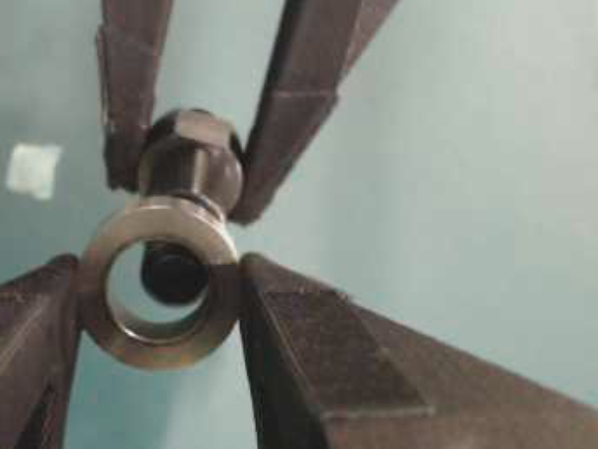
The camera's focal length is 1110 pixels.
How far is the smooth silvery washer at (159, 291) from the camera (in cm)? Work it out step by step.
True size: about 2.2 cm
Opposite edges: (159, 197), (159, 368)
Size in pixels = 368 - 197 = 171 px
Distance = focal length * true size / size in pixels = 1110 * 2.2 / 171 = 14.3 cm
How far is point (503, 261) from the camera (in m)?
0.28
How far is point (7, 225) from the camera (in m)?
0.23
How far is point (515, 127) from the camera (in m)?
0.30
